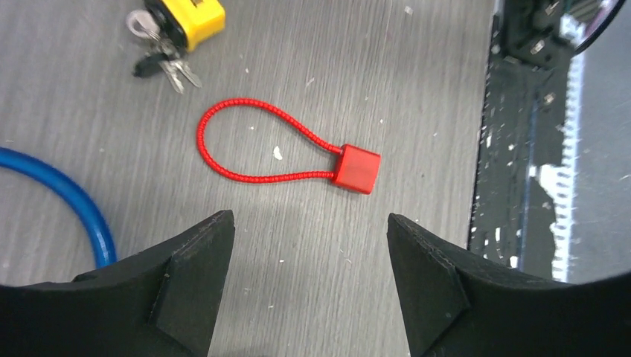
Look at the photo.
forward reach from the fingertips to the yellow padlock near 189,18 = 5.3 in
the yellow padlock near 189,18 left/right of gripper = Left
